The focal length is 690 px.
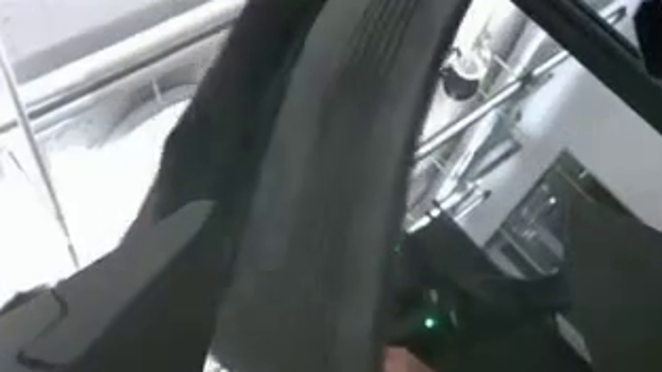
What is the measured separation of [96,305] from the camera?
2.79 inches

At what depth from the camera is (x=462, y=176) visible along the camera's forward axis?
4776 mm

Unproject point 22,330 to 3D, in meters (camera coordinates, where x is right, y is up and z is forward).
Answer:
(-0.029, -0.014, 0.066)

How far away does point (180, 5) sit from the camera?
338.1 cm

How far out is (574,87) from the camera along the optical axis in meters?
4.32

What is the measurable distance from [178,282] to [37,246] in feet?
13.85

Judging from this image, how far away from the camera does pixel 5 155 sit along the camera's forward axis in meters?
3.44

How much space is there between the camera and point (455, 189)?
4798mm

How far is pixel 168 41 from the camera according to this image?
3.38 m

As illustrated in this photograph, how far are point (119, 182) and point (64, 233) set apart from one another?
1.350 feet

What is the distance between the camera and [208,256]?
0.10 meters

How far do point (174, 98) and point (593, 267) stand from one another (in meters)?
3.87

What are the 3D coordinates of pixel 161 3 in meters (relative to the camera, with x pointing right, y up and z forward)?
(-0.834, 0.902, 3.300)

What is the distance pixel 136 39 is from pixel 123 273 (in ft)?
11.38

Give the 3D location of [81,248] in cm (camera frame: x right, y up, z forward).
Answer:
(-148.8, -36.2, 413.8)

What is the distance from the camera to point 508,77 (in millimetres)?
4563
